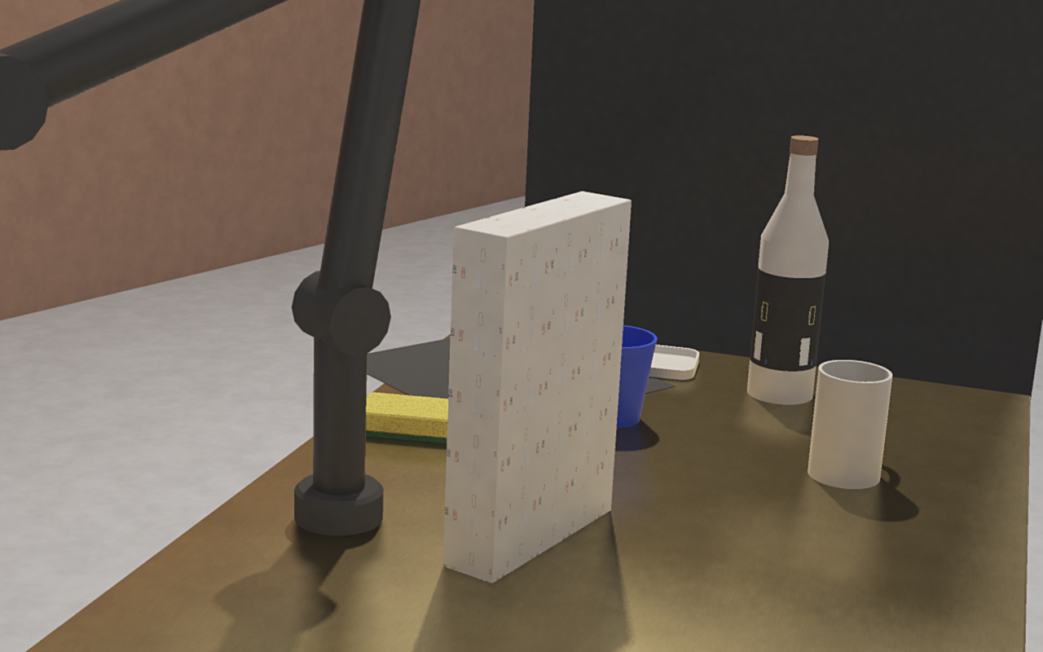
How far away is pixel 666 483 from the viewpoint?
4.949 feet

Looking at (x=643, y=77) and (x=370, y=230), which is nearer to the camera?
(x=370, y=230)

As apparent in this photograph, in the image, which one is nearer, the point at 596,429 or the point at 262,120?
the point at 596,429

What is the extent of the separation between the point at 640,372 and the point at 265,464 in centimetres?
184.2

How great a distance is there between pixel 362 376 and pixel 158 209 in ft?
11.300

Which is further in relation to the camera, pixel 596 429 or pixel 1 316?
pixel 1 316

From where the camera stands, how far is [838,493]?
59.20 inches

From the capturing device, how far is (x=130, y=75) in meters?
4.434

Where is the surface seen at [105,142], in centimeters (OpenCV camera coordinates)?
(-119.9, -53.0, 440.9)

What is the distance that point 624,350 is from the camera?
63.60 inches

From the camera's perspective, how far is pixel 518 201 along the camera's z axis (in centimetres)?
605.6

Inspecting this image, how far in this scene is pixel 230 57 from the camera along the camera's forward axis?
4731mm

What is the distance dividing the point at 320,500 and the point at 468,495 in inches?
5.94

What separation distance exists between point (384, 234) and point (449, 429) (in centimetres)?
419.8

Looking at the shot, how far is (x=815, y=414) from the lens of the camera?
1.529 m

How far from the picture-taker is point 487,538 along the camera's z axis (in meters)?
1.272

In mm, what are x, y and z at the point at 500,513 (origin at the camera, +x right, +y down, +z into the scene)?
(-17, 156, 1269)
